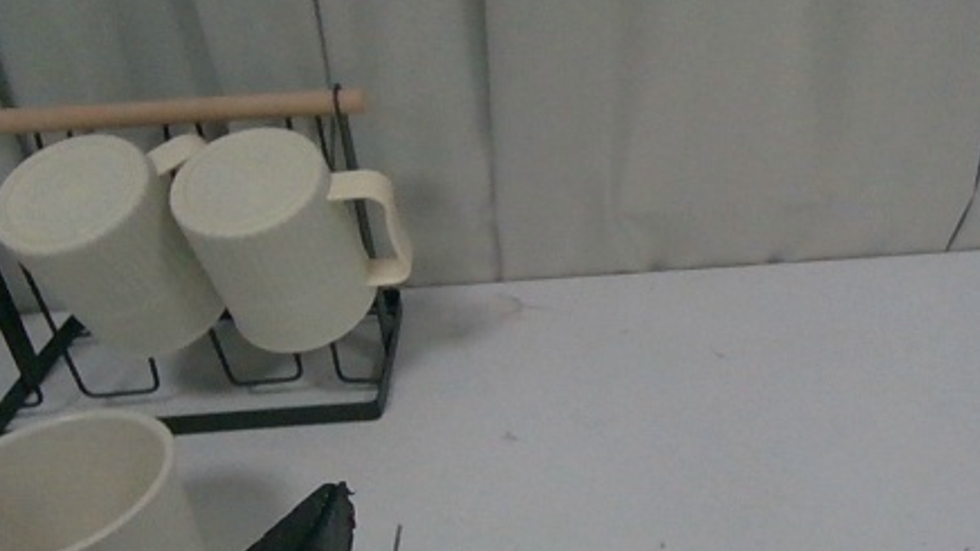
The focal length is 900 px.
Query: What is the fingertip distance to the cup located at column 259, row 203, in centimetres? A rough figure will do.
Result: 38 centimeters
